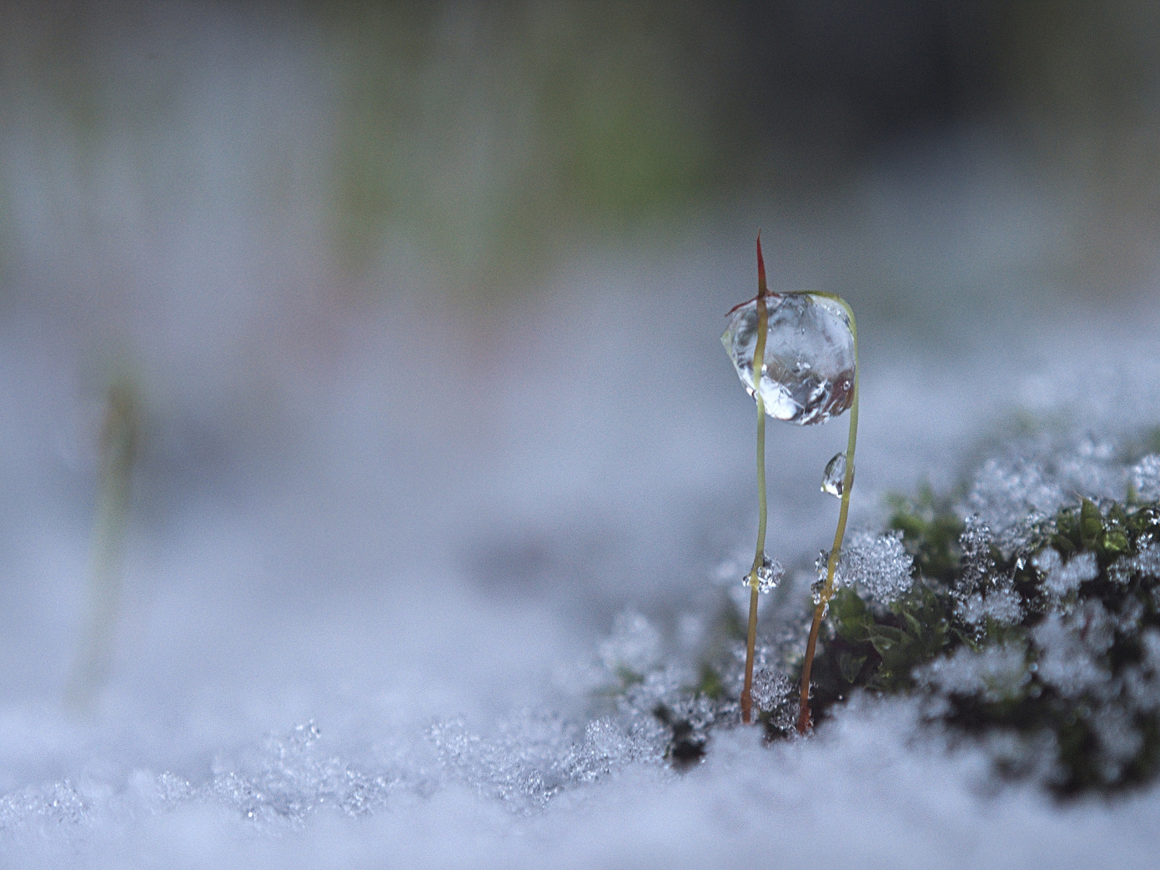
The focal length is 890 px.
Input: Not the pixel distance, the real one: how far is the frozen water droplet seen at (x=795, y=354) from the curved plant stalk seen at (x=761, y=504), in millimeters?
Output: 5 millimeters
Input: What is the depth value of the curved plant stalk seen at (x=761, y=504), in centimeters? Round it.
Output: 3 centimeters
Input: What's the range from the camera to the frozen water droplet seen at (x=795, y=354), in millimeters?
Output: 28 millimeters
